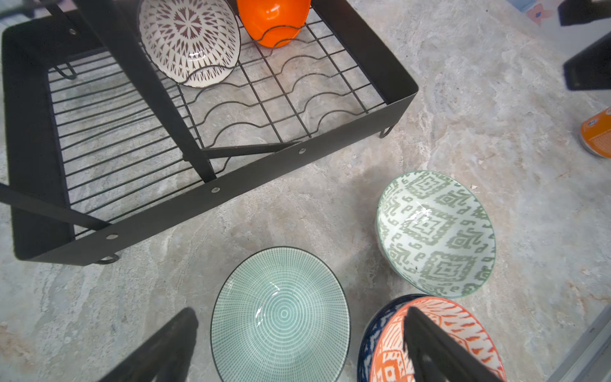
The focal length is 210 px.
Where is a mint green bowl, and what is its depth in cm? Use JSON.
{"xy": [280, 314], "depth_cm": 21.7}
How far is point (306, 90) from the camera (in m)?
0.331
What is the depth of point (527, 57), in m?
0.388
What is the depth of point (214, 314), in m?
0.173
